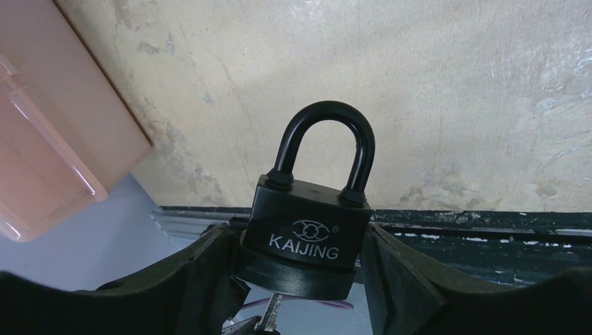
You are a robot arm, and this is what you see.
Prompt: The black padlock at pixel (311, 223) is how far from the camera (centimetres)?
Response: Roughly 12.9 cm

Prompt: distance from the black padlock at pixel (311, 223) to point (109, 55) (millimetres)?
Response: Roughly 423 mm

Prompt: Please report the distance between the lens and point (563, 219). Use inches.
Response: Roughly 10.1 in

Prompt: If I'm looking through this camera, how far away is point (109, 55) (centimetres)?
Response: Roughly 40.6 cm

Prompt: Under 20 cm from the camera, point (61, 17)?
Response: No

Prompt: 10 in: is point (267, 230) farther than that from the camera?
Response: No

